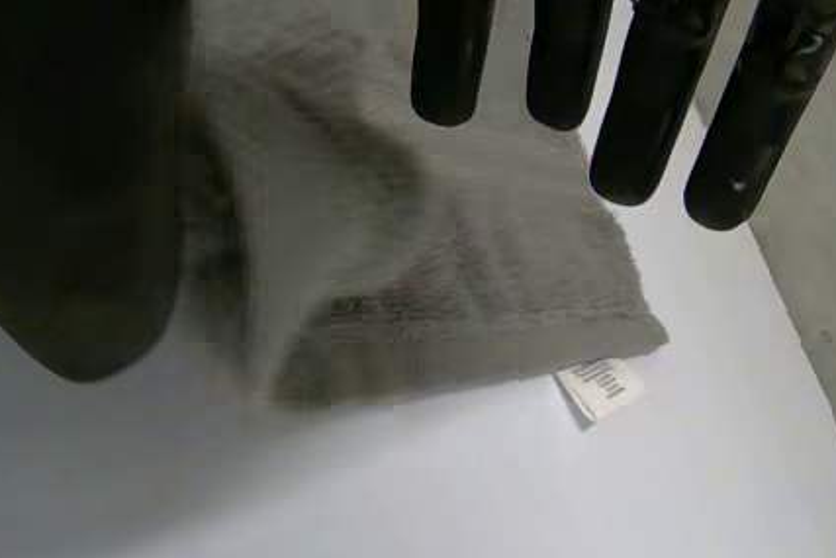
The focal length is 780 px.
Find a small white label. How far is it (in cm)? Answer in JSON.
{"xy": [600, 390], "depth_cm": 30.5}
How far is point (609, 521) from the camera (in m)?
0.27
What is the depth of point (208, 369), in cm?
17.1
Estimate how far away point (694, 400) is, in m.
0.38
